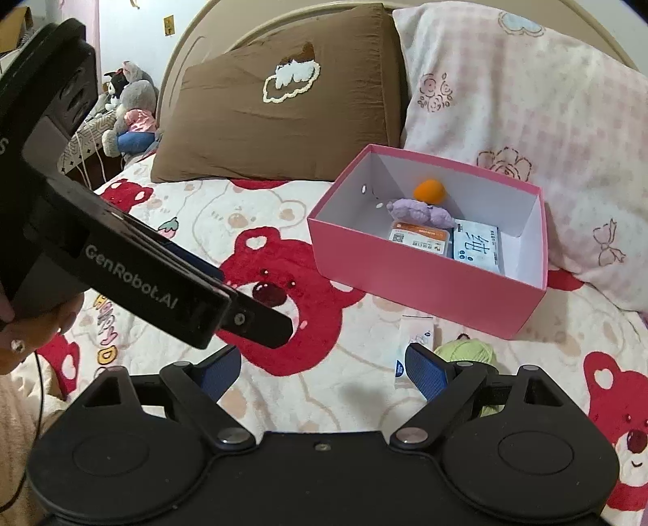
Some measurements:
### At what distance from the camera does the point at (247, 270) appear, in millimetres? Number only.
449

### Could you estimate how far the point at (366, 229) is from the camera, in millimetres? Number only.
480

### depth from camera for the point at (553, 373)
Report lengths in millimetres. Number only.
281

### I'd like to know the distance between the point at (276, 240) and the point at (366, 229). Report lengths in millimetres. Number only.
147

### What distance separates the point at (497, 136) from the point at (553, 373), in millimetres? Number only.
348

